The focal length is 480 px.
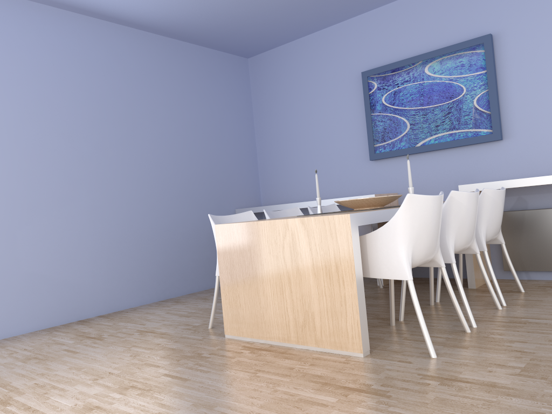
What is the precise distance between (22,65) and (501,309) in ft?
13.2

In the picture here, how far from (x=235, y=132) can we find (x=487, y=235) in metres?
3.24

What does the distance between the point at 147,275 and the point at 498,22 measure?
12.7ft

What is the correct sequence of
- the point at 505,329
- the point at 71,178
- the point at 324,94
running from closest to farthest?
the point at 505,329 → the point at 71,178 → the point at 324,94

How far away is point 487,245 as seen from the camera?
4.14 metres

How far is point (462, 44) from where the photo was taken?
13.8 ft

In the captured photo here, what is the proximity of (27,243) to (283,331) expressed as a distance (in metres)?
2.33

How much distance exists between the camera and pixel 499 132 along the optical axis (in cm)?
403

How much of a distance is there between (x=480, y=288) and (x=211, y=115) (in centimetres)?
331

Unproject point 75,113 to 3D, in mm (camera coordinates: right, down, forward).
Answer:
(-1754, -819, 4187)

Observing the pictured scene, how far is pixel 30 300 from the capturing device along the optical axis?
378 cm

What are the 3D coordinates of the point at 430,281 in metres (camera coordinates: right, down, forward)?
(1.09, 0.52, 3.36)

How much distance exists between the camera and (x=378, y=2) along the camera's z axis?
464 centimetres

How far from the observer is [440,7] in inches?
172

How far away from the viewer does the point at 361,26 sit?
4.90m

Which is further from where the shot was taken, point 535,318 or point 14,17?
point 14,17

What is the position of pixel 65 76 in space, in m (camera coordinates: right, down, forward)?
(-1.82, -1.13, 4.14)

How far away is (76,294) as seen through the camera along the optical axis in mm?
4068

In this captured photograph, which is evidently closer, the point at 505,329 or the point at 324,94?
the point at 505,329

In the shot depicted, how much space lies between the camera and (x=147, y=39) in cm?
483

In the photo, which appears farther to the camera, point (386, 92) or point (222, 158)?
point (222, 158)

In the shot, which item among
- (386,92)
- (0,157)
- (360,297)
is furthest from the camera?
(386,92)

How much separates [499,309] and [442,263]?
0.74m
